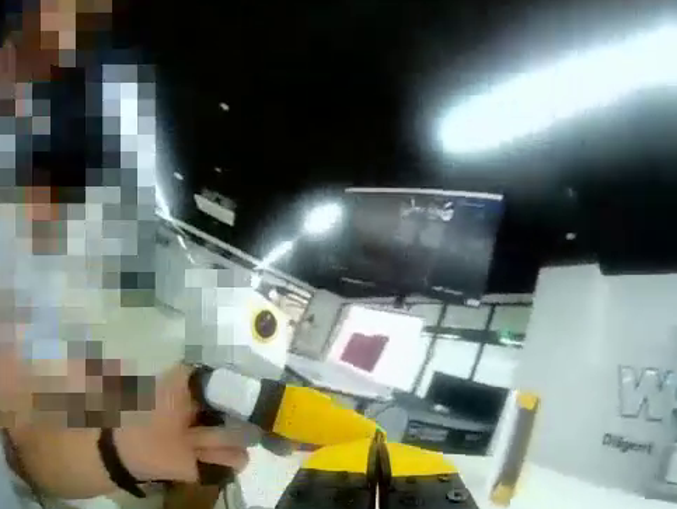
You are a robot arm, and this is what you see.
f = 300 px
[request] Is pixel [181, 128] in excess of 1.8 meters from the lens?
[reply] yes
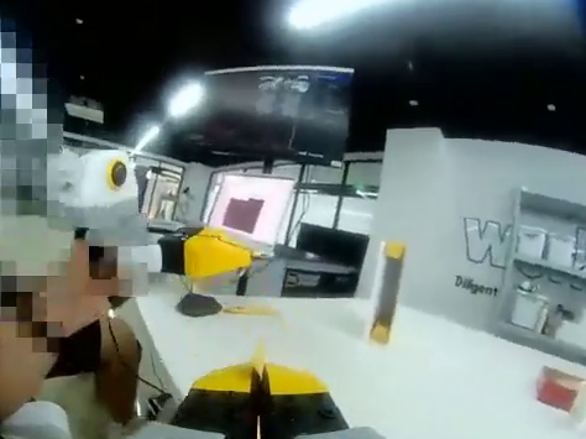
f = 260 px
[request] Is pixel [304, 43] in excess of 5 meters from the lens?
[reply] no
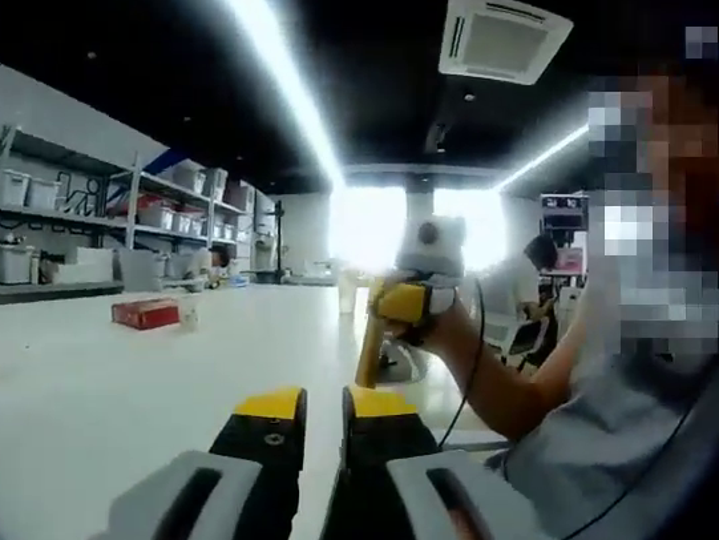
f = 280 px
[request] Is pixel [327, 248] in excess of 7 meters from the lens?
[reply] no
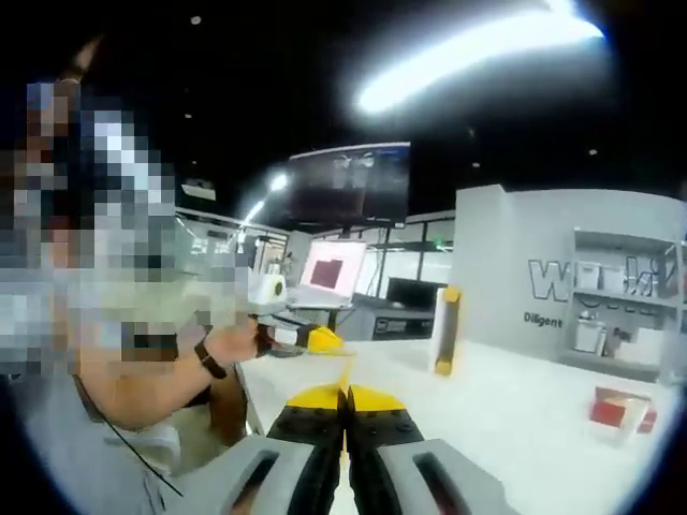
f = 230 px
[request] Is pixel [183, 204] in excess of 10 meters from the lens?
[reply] no
